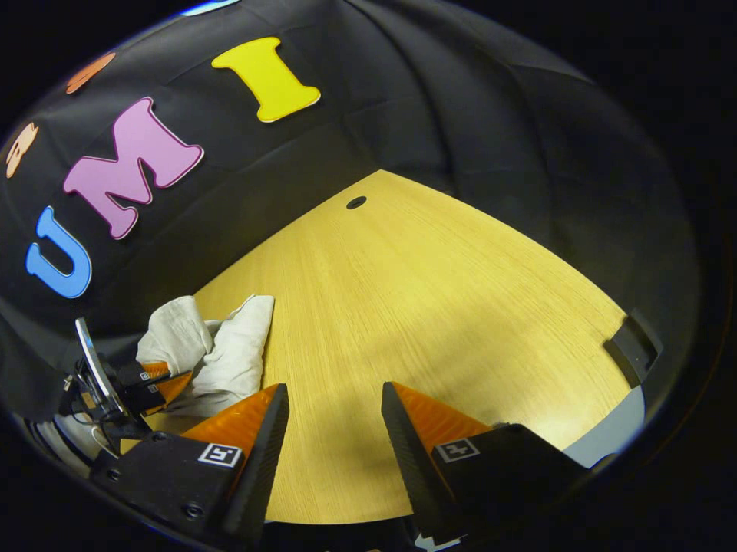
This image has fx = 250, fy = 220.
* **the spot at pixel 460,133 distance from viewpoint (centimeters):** 53.0
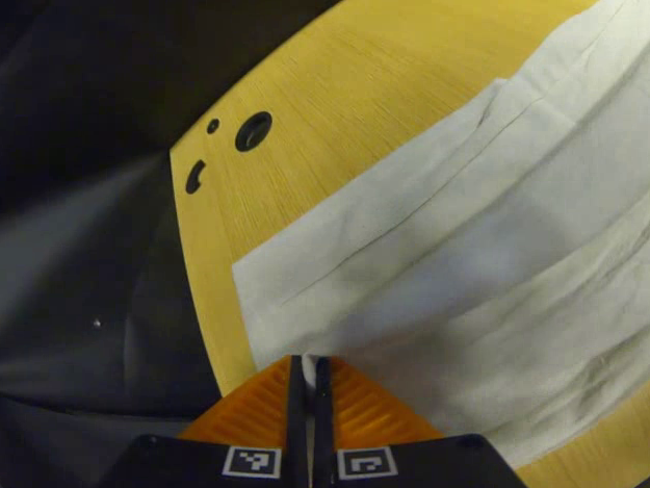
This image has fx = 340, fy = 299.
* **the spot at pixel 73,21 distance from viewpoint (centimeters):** 19.6
